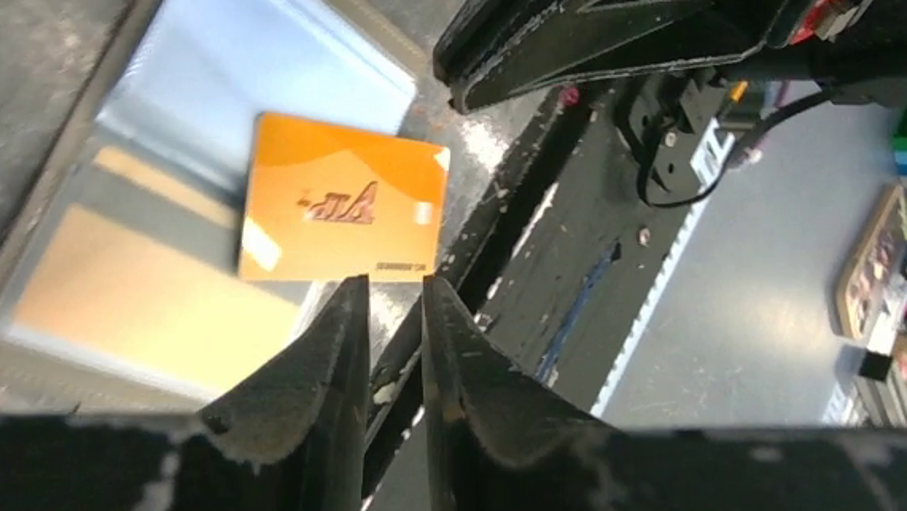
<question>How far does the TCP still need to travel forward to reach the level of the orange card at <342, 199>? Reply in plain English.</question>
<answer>The fingertips would draw level with the orange card at <342, 199> after a forward move of 3.0 in.</answer>
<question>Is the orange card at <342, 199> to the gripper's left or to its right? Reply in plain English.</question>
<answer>In the photo, the orange card at <342, 199> is found to the left of the gripper.</answer>
